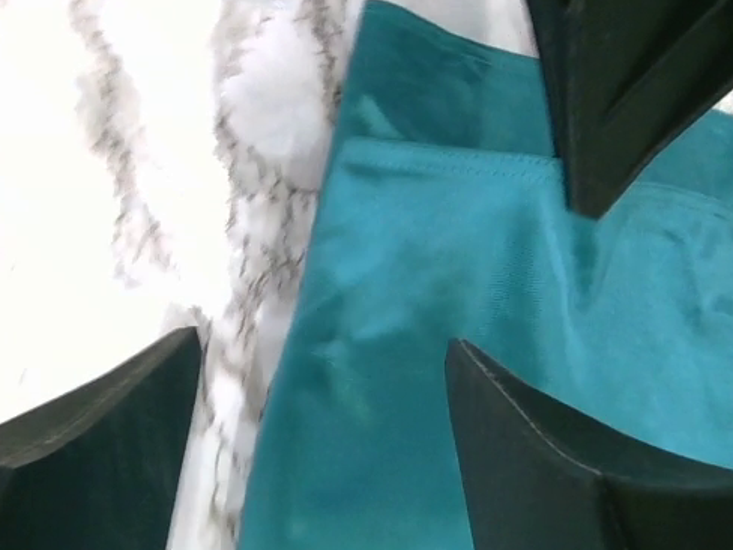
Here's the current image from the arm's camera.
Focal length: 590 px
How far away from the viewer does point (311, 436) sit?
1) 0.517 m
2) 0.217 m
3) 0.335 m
2)
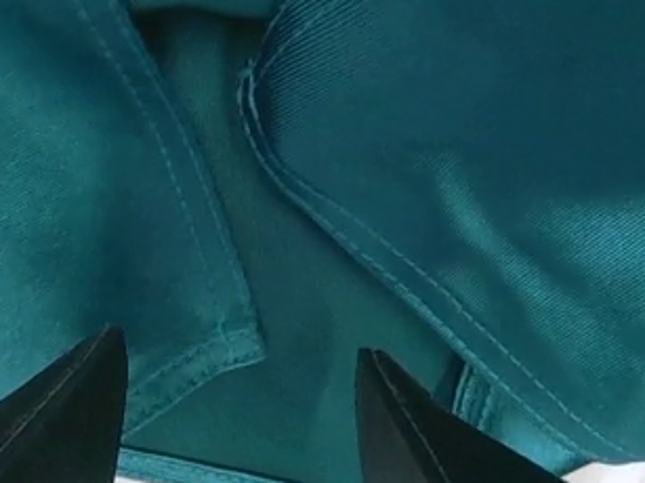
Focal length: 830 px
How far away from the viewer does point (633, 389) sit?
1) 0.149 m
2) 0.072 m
1)
